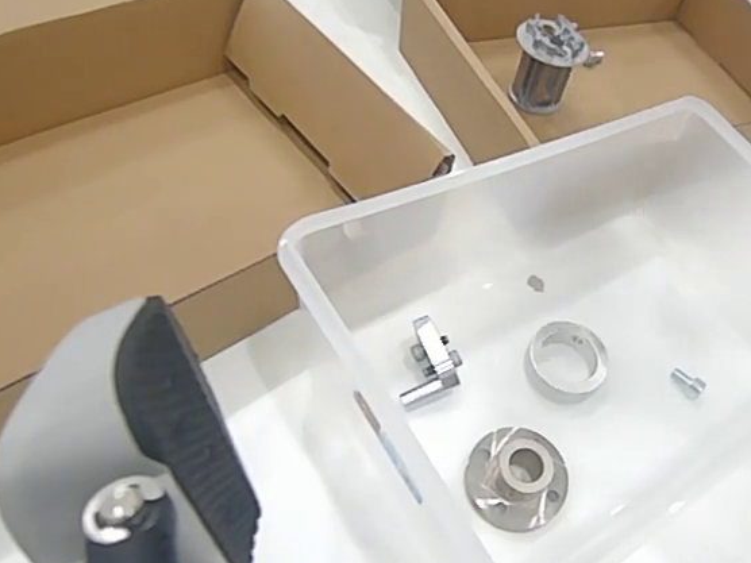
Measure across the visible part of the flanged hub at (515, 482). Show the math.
Real size: about 5.7 cm
Edges: (515, 427), (515, 533)
Apparent size = 533 - 427 = 106 px
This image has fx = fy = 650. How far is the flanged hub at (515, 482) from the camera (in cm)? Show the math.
Distance from the camera = focal length * real size / apparent size = 650 * 5.7 / 106 = 35.0 cm
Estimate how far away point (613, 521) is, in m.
0.360
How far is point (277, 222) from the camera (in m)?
0.417
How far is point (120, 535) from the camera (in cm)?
8.4
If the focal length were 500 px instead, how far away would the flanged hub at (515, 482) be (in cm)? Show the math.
Distance from the camera = focal length * real size / apparent size = 500 * 5.7 / 106 = 26.9 cm
